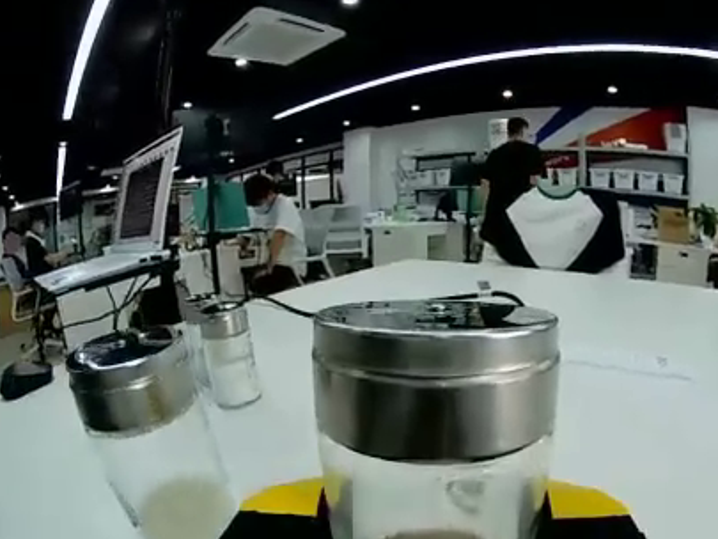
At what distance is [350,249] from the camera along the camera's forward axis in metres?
3.62

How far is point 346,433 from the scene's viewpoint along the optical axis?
6.7 centimetres

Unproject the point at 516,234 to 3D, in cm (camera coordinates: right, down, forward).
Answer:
(49.7, -11.9, 111.4)

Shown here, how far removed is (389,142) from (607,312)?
6224 mm

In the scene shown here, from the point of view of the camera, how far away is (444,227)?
12.976ft

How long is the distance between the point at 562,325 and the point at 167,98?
94.0 centimetres

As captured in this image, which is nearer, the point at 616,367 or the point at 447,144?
the point at 616,367

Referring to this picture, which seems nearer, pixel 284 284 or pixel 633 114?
pixel 284 284

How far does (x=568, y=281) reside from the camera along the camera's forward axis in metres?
0.76

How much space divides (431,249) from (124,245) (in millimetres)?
3356

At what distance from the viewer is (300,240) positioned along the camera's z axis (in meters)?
2.38

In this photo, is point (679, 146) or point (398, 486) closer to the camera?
point (398, 486)

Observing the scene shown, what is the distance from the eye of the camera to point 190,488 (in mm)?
112

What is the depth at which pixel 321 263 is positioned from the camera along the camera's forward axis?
2651mm

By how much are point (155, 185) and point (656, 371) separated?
87.7 centimetres

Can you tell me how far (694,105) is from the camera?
9.739ft

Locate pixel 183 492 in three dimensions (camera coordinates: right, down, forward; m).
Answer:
(-0.069, 0.077, 0.109)

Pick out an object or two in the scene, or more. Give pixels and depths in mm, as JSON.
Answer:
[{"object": "seasoning bottle", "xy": [435, 502], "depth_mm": 58}]
